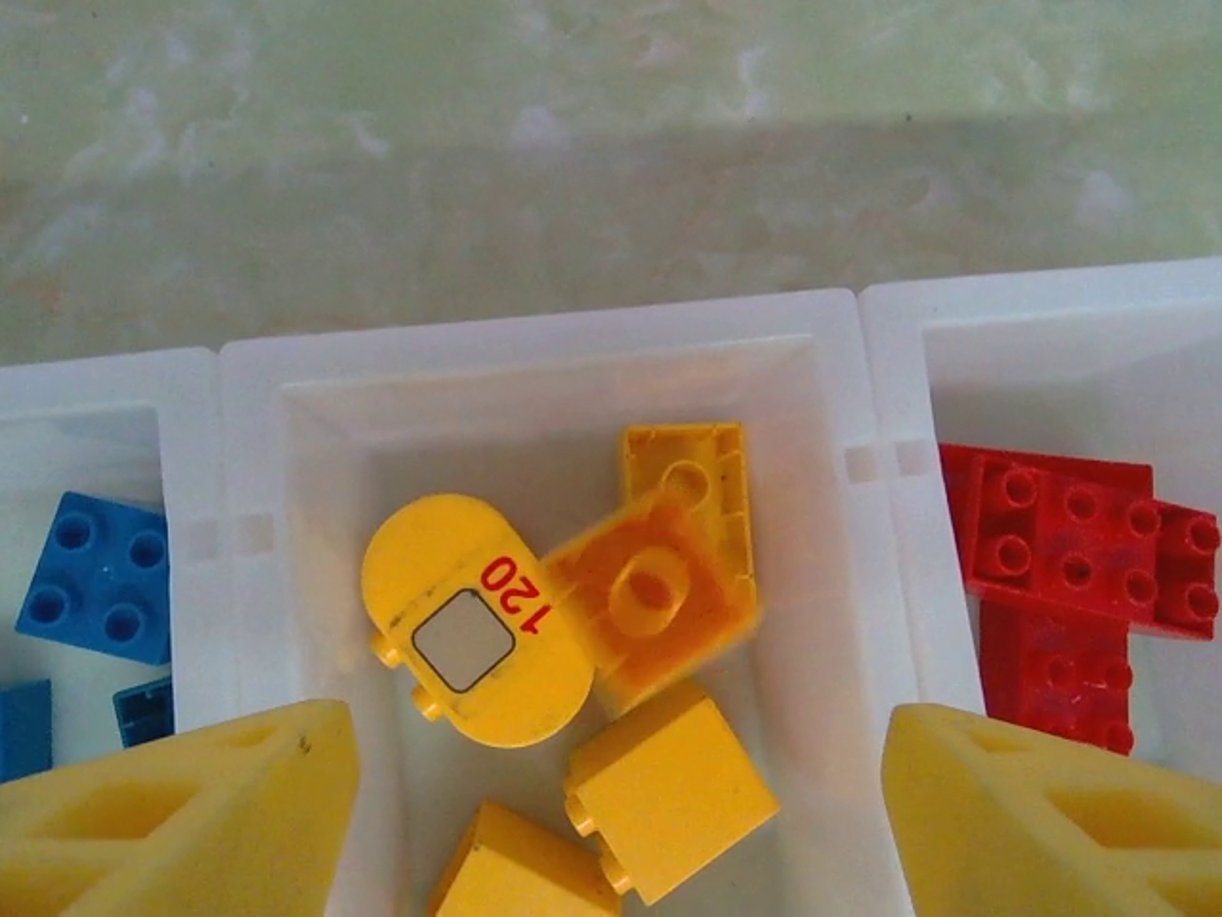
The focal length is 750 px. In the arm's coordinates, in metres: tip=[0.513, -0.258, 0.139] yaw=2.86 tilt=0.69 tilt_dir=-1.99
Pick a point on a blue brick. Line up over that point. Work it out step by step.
Blue brick: at (100, 591)
Spot straight below the gripper: (582, 644)
Offset right in the picture ≈ -0.105 m
Offset up in the picture ≈ 0.011 m
Picture right, in the arm's axes = (cos(yaw), sin(yaw)) = (cos(2.86), sin(2.86)) = (-0.961, 0.278)
Picture up, in the arm's axes = (-sin(yaw), cos(yaw)) = (-0.278, -0.961)
Move = offset right × picture right + offset up × picture up = -0.105 × (-0.961, 0.278) + 0.011 × (-0.278, -0.961) = (0.098, -0.040) m
Target = tip + move = (0.513, -0.258) + (0.098, -0.040) = (0.611, -0.298) m
Distance to move = √(0.098² + (-0.040)²) = 0.106 m
Lined up before the move (within 0.02 m)? 0.106 ≥ 0.02, so no
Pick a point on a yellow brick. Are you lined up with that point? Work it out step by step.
Yellow brick: at (669, 788)
Spot straight below the gripper: (582, 644)
Offset right in the picture ≈ 0.022 m
Offset up in the picture ≈ -0.032 m
Picture right, in the arm's axes = (cos(yaw), sin(yaw)) = (cos(2.86), sin(2.86)) = (-0.961, 0.278)
Picture up, in the arm's axes = (-sin(yaw), cos(yaw)) = (-0.278, -0.961)
Move = offset right × picture right + offset up × picture up = 0.022 × (-0.961, 0.278) + (-0.032) × (-0.278, -0.961) = (-0.012, 0.037) m
Target = tip + move = (0.513, -0.258) + (-0.012, 0.037) = (0.501, -0.221) m
Distance to move = √((-0.012)² + 0.037²) = 0.039 m
Lined up (within 0.02 m)? 0.039 ≥ 0.02, so no
